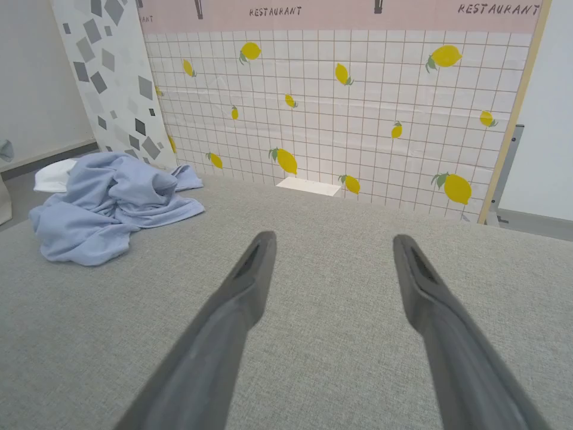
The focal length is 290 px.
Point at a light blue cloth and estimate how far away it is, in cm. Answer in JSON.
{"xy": [120, 199], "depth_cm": 37.9}
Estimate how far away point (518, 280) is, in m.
0.308
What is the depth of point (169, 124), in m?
1.215
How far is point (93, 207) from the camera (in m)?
0.377
